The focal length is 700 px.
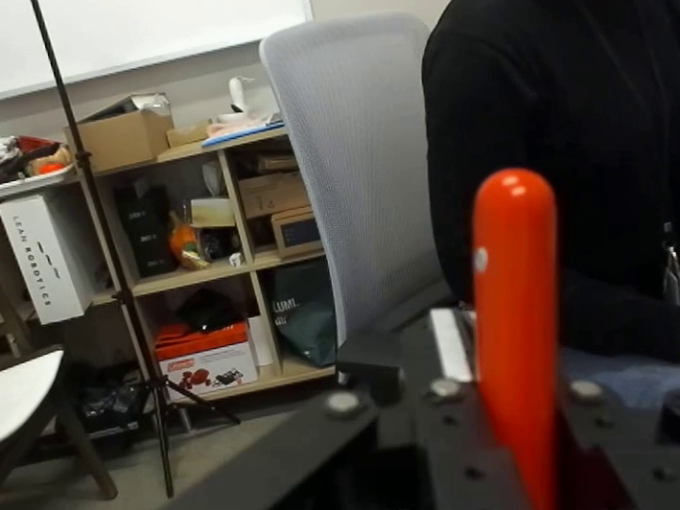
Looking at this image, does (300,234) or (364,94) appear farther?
(300,234)

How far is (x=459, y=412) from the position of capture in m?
0.119

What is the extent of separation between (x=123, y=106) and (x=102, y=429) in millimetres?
1020

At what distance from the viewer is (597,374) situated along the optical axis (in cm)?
88.8

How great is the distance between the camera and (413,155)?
128.7cm

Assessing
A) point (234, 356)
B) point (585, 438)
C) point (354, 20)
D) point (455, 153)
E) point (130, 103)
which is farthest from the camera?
point (234, 356)

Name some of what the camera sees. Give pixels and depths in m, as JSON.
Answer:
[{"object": "orange-red-handled spoon", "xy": [517, 316], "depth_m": 0.119}]

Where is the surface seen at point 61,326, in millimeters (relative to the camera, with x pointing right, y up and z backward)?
(-897, -231, -2248)

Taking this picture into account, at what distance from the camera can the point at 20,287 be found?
6.754 ft

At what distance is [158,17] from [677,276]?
1.704 meters

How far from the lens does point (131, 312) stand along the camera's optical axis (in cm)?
199.0

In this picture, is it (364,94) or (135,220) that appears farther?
(135,220)

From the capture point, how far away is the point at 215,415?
2274 millimetres

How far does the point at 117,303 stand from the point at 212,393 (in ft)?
1.362

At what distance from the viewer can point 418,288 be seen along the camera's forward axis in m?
1.310

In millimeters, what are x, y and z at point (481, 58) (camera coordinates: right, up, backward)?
(170, 235, -854)

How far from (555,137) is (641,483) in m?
0.846

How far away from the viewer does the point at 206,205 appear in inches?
80.28
